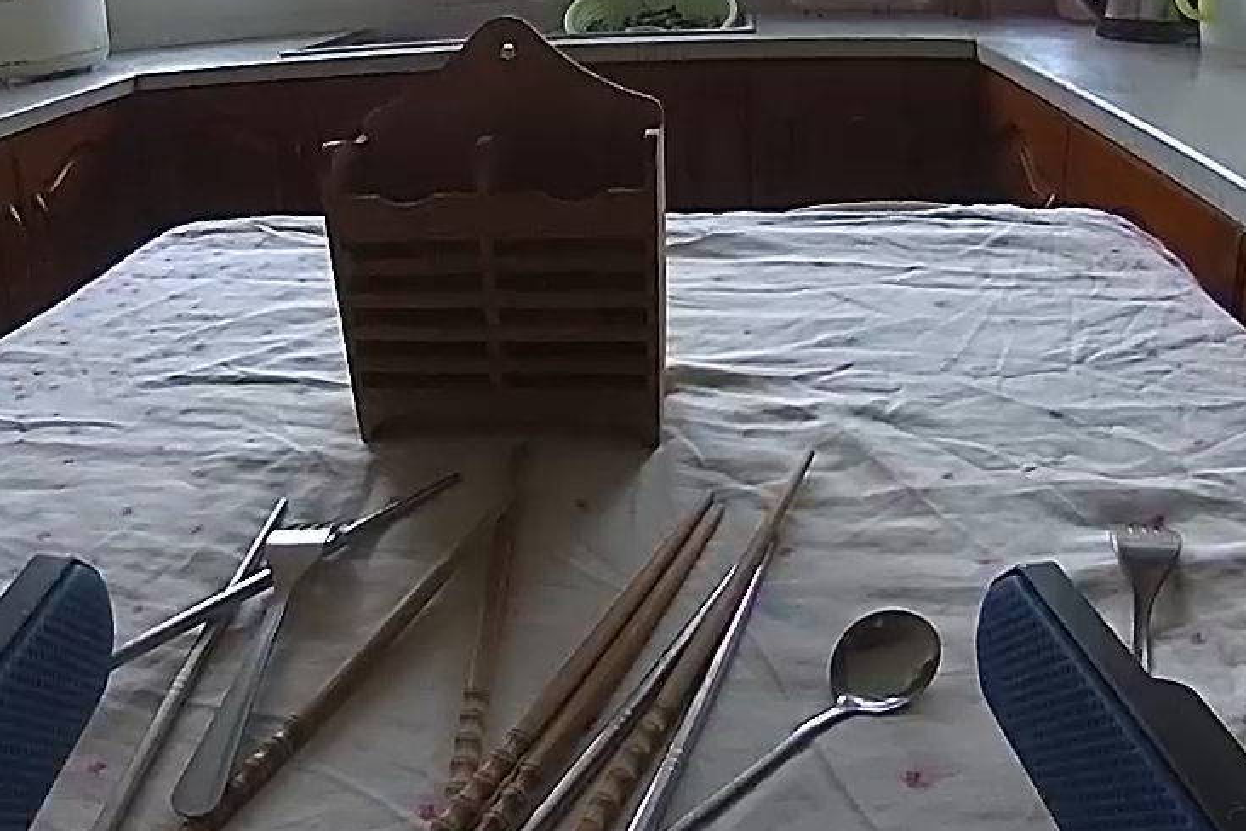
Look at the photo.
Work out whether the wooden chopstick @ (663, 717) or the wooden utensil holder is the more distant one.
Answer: wooden utensil holder
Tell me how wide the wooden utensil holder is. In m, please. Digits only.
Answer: 0.146
